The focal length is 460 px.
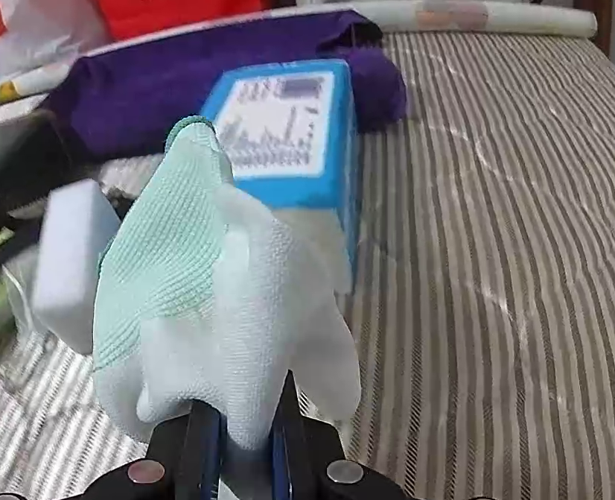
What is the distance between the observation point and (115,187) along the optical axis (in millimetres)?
327

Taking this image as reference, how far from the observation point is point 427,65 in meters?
0.406

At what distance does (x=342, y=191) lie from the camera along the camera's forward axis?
0.655 ft

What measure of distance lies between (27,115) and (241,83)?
0.201 m

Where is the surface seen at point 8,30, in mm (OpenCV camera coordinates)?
(-405, -316, 488)

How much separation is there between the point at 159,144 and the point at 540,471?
33.5 centimetres

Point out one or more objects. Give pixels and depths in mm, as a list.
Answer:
- bed (572, 235): 233 mm
- knitted glove (213, 295): 103 mm

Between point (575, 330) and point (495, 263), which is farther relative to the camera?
point (495, 263)

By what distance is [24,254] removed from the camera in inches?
9.51

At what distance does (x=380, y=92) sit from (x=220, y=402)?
0.884ft

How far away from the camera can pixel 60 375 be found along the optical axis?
0.209 m

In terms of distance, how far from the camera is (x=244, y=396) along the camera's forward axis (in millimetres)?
95

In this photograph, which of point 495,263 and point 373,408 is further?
point 495,263

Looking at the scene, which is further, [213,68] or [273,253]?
[213,68]

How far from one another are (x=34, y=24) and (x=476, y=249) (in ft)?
2.023

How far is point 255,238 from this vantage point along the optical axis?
0.101m

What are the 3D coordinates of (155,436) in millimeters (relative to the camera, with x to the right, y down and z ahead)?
(-31, 39, 85)

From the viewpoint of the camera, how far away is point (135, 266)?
0.113 metres
